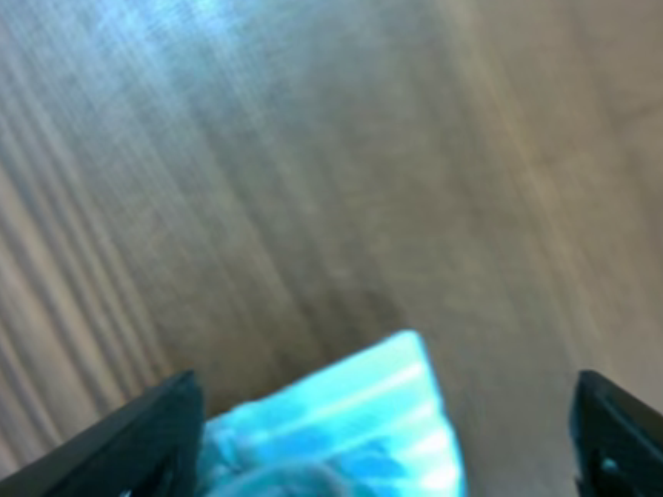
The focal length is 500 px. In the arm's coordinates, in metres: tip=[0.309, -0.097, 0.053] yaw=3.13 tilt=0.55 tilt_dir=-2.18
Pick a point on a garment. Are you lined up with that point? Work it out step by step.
Garment: at (348, 436)
Going straight down, the gripper lands at: (320, 327)
Offset right in the image ≈ 0.004 m
Offset up in the image ≈ -0.027 m
Image right, in the arm's axes = (cos(yaw), sin(yaw)) = (cos(3.13), sin(3.13)) = (-1.000, 0.012)
Image up, in the arm's axes = (-sin(yaw), cos(yaw)) = (-0.012, -1.000)
Move = offset right × image right + offset up × image up = 0.004 × (-1.000, 0.012) + (-0.027) × (-0.012, -1.000) = (-0.004, 0.027) m
Goal = tip + move = (0.309, -0.097) + (-0.004, 0.027) = (0.305, -0.070) m
Length of the move = √((-0.004)² + 0.027²) = 0.027 m
Lined up (within 0.02 m)? 0.027 ≥ 0.02, so no
